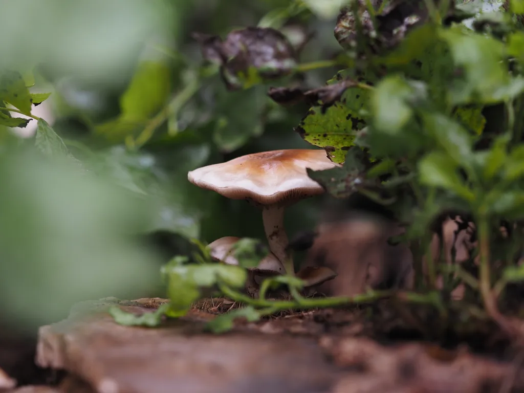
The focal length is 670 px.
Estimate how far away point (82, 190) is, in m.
0.253
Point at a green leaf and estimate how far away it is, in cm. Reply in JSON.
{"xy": [336, 122], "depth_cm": 27.4}
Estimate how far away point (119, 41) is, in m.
0.310
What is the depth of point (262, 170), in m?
0.297
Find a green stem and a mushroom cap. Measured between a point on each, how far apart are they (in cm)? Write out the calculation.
Green stem: pixel (328, 301), depth ≈ 22.9 cm
Mushroom cap: pixel (265, 176), depth ≈ 29.2 cm
Difference across the image ≈ 5.0 cm
Depth difference = 29.2 − 22.9 = 6.3 cm
Distance = √(difference across the image² + depth difference²) = √(5.0² + 6.3²) = 8.0 cm
